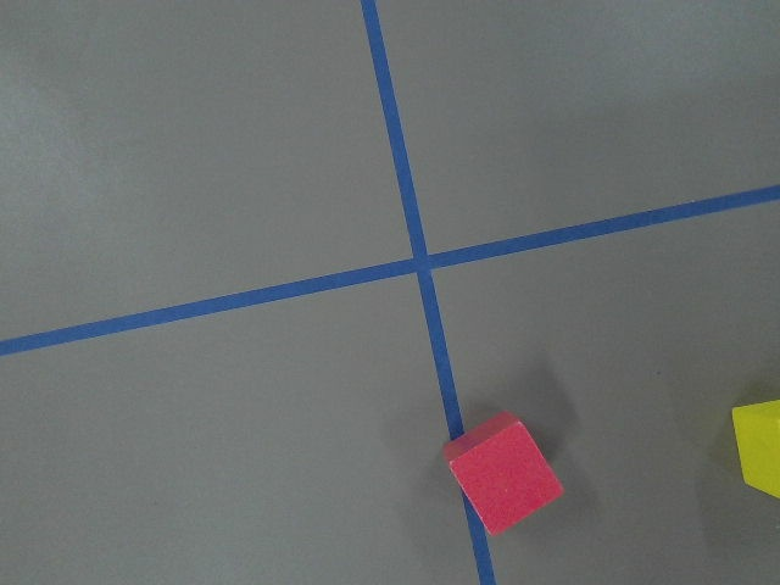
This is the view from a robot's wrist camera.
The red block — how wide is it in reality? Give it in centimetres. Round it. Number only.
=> 5
